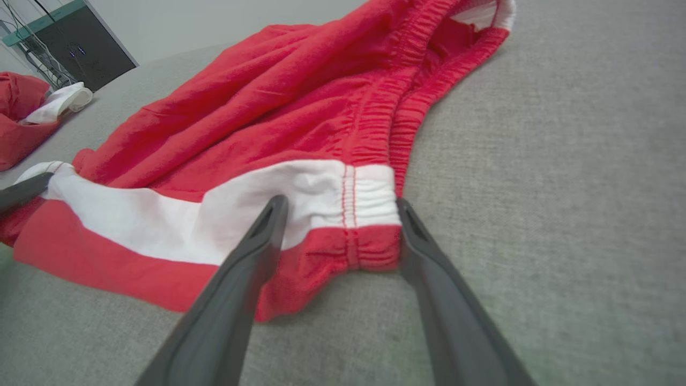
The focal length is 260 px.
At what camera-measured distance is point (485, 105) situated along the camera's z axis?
0.137 meters

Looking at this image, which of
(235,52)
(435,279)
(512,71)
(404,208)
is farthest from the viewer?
(235,52)

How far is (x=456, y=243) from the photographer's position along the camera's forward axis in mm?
97

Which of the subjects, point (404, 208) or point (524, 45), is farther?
point (524, 45)

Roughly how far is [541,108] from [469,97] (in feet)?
0.113

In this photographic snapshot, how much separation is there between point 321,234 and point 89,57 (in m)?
2.040

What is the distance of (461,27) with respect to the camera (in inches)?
6.34

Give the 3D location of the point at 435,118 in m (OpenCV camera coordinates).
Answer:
(0.050, -0.038, 0.140)

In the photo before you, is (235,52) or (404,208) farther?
(235,52)

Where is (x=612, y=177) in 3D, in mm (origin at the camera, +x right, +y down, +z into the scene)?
(103, -5, 95)

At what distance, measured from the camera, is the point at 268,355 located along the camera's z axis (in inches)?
3.66

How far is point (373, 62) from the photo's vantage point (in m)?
0.148

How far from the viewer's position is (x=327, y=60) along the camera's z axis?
0.142 m

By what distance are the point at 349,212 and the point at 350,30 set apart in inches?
3.89

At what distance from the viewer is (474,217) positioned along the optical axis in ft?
0.330

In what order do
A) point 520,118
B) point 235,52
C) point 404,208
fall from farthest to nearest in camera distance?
1. point 235,52
2. point 520,118
3. point 404,208

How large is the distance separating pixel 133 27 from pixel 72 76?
0.987 m

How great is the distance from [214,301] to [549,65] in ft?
0.649

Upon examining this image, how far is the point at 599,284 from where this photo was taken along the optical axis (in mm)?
78

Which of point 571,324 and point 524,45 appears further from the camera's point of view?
point 524,45

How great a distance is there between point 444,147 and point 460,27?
0.091 metres

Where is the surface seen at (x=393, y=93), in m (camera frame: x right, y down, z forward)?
(0.027, -0.050, 0.137)

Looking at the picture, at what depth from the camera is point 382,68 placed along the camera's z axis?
0.149 meters
